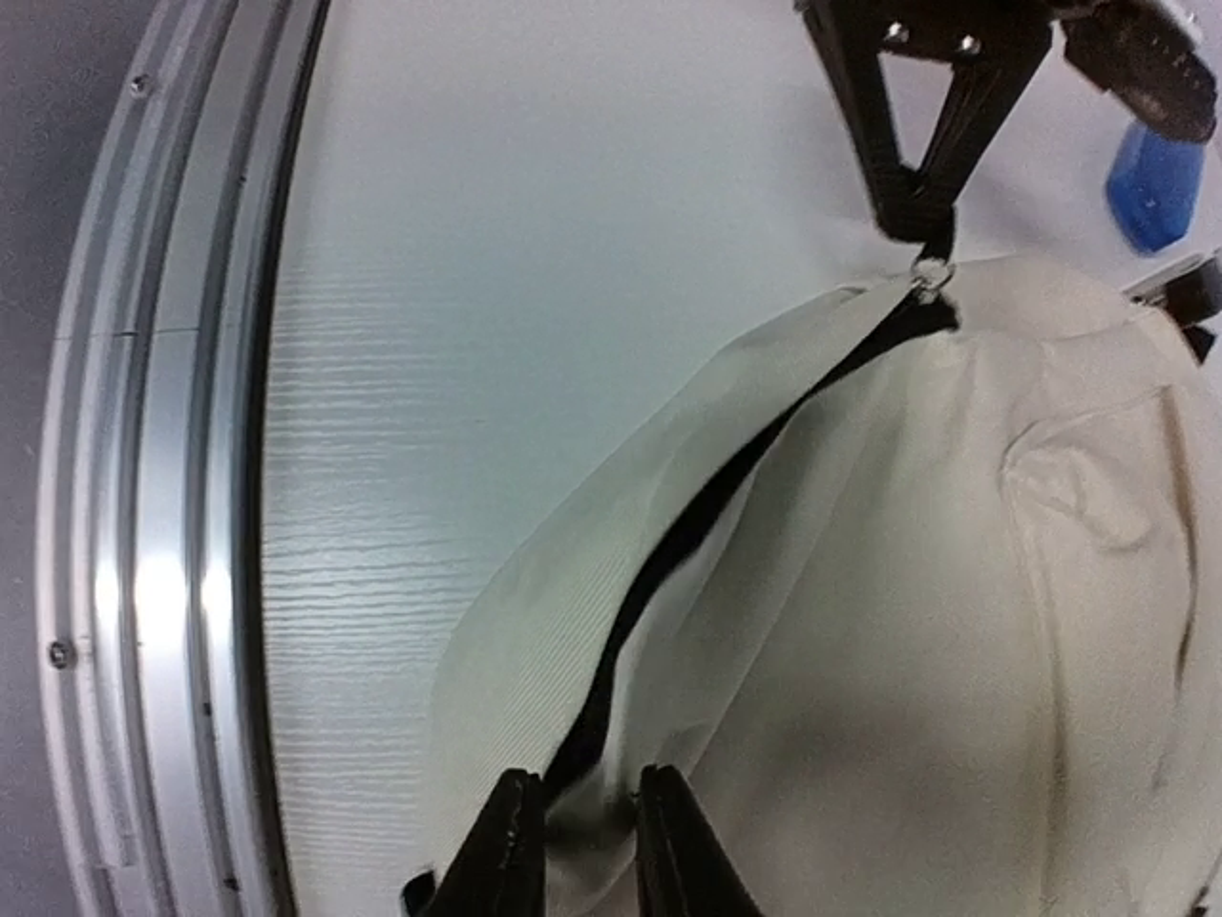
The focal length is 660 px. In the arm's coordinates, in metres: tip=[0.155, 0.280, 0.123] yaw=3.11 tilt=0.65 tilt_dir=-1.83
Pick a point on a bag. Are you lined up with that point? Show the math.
Bag: at (955, 574)
Where the gripper would land if lowered straight down: (543, 675)
Gap right in the image ≈ 0.170 m
Gap up in the image ≈ 0.029 m
Image right, in the arm's axes = (cos(yaw), sin(yaw)) = (cos(3.11), sin(3.11)) = (-1.000, 0.032)
Image up, in the arm's axes = (-sin(yaw), cos(yaw)) = (-0.032, -1.000)
Move = gap right * image right + gap up * image up = 0.170 * (-1.000, 0.032) + 0.029 * (-0.032, -1.000) = (-0.171, -0.024) m
New position = tip + move = (0.155, 0.280) + (-0.171, -0.024) = (-0.016, 0.256) m
Distance to move = sqrt((-0.171)^2 + (-0.024)^2) = 0.173 m
Lined up (within 0.02 m)? 0.173 >= 0.02, so no
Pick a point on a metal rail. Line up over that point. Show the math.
Metal rail: at (172, 478)
Where the gripper would land if lowered straight down: (543, 675)
Gap right in the image ≈ -0.134 m
Gap up in the image ≈ 0.063 m
Image right, in the arm's axes = (cos(yaw), sin(yaw)) = (cos(3.11), sin(3.11)) = (-1.000, 0.032)
Image up, in the arm's axes = (-sin(yaw), cos(yaw)) = (-0.032, -1.000)
Move = gap right * image right + gap up * image up = -0.134 * (-1.000, 0.032) + 0.063 * (-0.032, -1.000) = (0.132, -0.067) m
New position = tip + move = (0.155, 0.280) + (0.132, -0.067) = (0.287, 0.213) m
Distance to move = sqrt(0.132^2 + (-0.067)^2) = 0.148 m
Lined up already (within 0.02 m)? 0.148 >= 0.02, so no
